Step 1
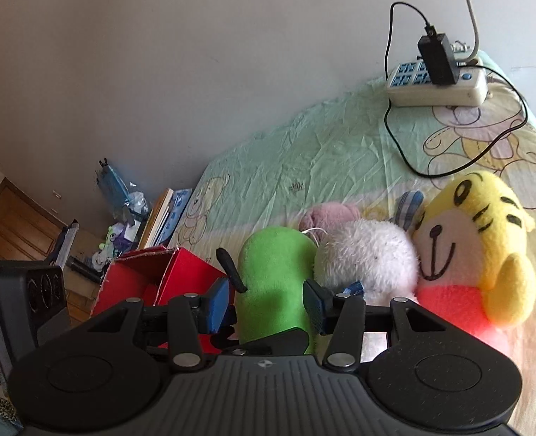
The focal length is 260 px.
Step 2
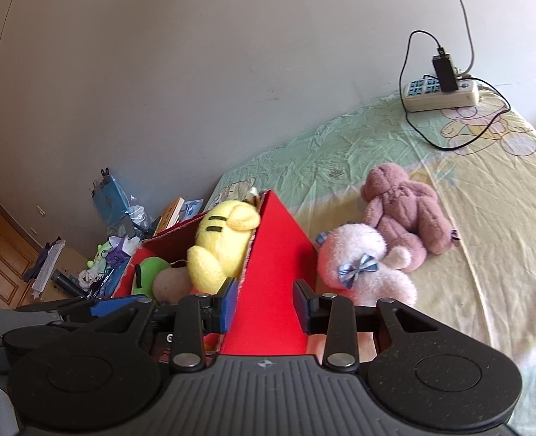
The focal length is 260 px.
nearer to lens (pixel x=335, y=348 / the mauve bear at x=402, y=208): Pixel x=335, y=348
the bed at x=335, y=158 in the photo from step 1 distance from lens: 393 mm
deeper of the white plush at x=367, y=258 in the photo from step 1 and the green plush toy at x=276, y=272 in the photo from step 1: The green plush toy
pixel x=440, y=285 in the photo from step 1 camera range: 136 mm
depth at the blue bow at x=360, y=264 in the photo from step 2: 249 mm
